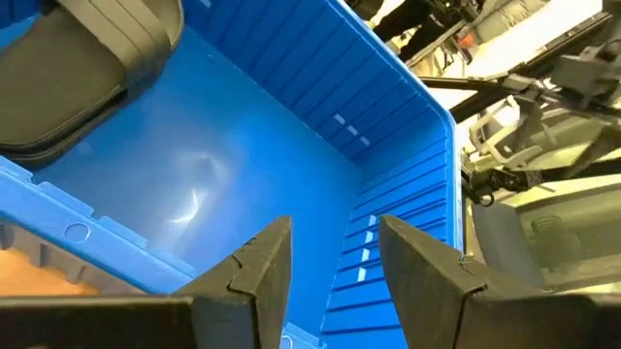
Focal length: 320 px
- Give me the depth of the spot at pixel x=26, y=116.
- 27.3 cm.
- Of the two, the spot at pixel x=205, y=112 and the spot at pixel x=531, y=211, which one is farther back?
- The spot at pixel x=531, y=211.
- Need the closer of the spot at pixel x=449, y=184 and the spot at pixel x=78, y=85 to the camera.
- The spot at pixel x=78, y=85.
- What's the depth to the spot at pixel x=436, y=324?
- 6.9 cm.
- please estimate depth for the spot at pixel x=137, y=186
- 36.7 cm.
